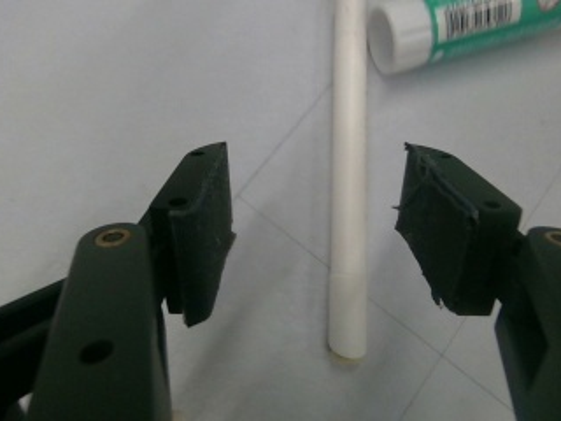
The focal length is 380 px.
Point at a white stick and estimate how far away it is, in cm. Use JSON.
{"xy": [349, 288], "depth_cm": 12.8}
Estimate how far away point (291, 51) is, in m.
0.154
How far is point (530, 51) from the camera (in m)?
0.158
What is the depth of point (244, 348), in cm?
13.1
